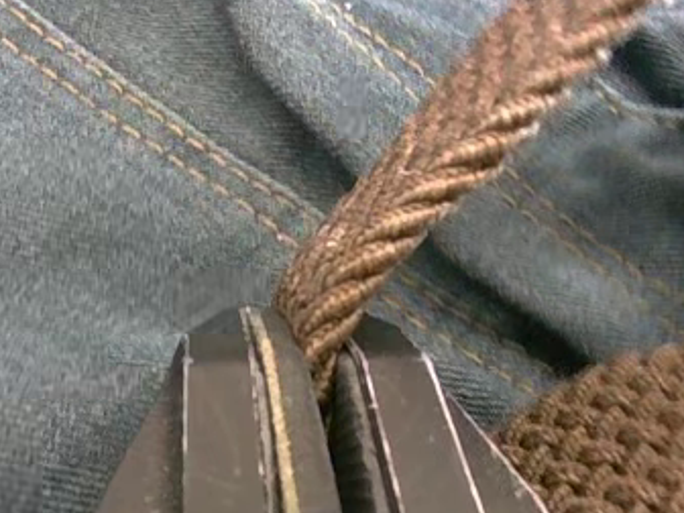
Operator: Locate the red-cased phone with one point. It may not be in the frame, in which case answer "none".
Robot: none
Operator: How far back from the lens is the surface at [483, 406] (centimeters)?
Robot: 11.3 centimeters
Operator: How far away does the surface at [619, 369] sit from the point where this was shot (centimeters)?
Robot: 9.0 centimeters
Operator: How far away from the viewer does the brown woven strap @ [442, 137] sit (centimeters)? It may not be in the frame, in which case answer "none".
Robot: 7.9 centimeters
